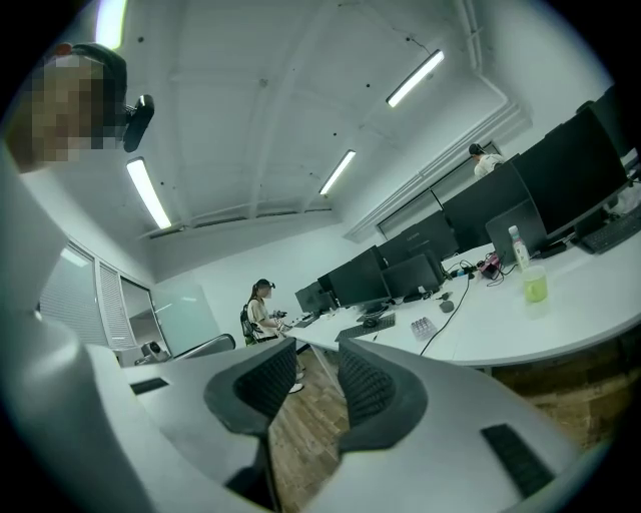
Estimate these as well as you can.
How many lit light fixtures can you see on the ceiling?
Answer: Four lights
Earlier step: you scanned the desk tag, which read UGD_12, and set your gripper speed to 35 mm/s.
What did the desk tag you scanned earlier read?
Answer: The desk tag read UGD_12.
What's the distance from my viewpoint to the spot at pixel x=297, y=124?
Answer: 6.2 feet
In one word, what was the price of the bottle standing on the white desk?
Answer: Unknown
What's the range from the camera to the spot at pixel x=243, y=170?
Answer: 7.4 feet
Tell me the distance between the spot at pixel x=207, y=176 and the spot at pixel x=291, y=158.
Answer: 5.0 feet
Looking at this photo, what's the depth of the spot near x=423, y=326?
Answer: 1.8 feet
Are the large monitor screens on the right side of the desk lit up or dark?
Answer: The large monitor screens on the right are dark.
